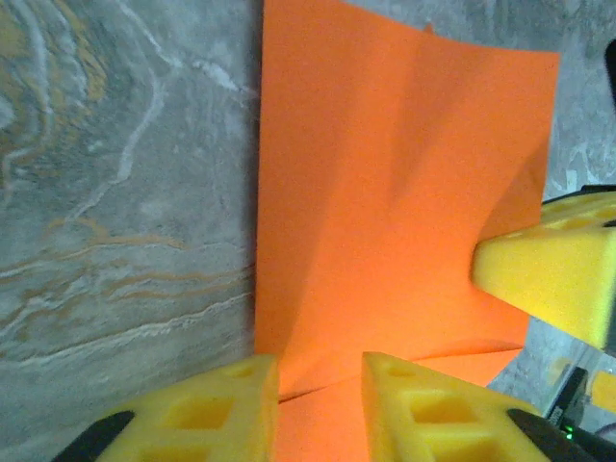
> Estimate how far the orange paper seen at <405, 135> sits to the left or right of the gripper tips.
My estimate is 2.7 centimeters right.
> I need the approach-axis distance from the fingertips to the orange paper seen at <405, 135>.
4.8 centimeters forward.
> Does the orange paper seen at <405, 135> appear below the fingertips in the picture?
No.
